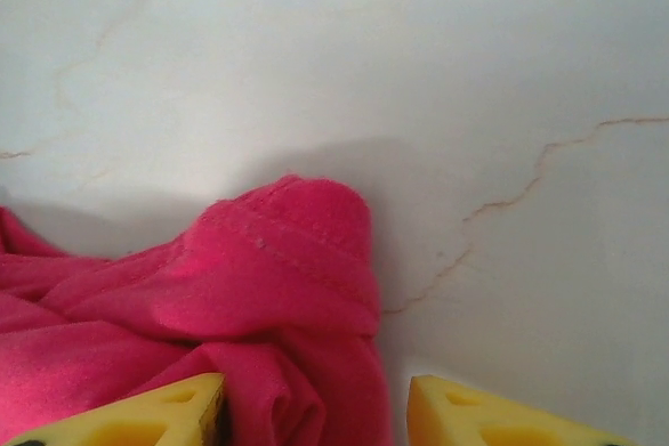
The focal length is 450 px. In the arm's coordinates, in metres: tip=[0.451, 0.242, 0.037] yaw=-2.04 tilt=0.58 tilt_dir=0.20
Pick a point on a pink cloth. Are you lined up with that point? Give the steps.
Pink cloth: pixel (263, 297)
Where the gripper would land: (321, 395)
Offset right in the image ≈ -0.010 m
Offset up in the image ≈ 0.021 m
Image right, in the arm's axes = (cos(yaw), sin(yaw)) = (cos(-2.04), sin(-2.04)) = (-0.452, -0.892)
Image up, in the arm's axes = (-sin(yaw), cos(yaw)) = (0.892, -0.452)
Move = offset right · image right + offset up · image up = -0.010 · (-0.452, -0.892) + 0.021 · (0.892, -0.452) = (0.023, -0.001) m
New position = tip + move = (0.451, 0.242) + (0.023, -0.001) = (0.474, 0.241) m
Distance to move = √(0.023² + (-0.001)²) = 0.023 m
Lined up (within 0.02 m)? 0.023 ≥ 0.02, so no
